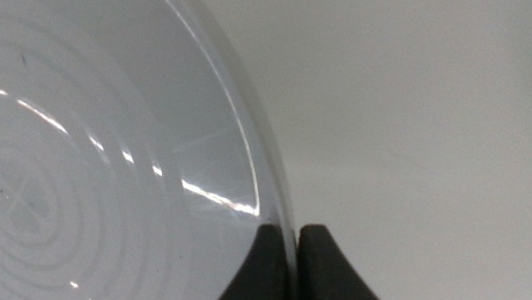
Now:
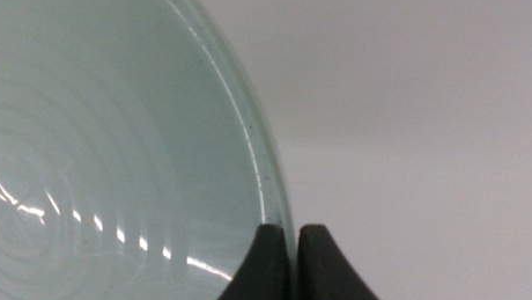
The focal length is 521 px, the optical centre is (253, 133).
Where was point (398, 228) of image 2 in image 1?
[403, 69]
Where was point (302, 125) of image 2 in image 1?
out of view
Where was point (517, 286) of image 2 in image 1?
[520, 124]
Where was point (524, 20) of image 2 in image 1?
out of view
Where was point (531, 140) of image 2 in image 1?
out of view
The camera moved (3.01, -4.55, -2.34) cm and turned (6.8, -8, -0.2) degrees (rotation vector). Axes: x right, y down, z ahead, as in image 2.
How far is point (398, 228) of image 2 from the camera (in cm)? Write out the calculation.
Same point in image 1: (403, 69)
Lens distortion: small
Without the rotation = (403, 69) rotated by (-6.8, 8, 0.2) degrees = (484, 130)
Shift in y = 130 − 228 = -98 px
Pixels from centre = 130 − 133 = -3 px
Depth = (focal length × move down − pixels from centre × move ahead) ÷ shift = (521 × (-4.55) − (-3) × (-2.34)) ÷ (-98) = (-2370.55 − 7.02) ÷ (-98) = -2377.57 ÷ (-98) = 24.3 cm
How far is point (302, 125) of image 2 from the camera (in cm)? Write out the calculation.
Same point in image 1: out of view, so can't triangulate
Depth ≈ 25.4 cm
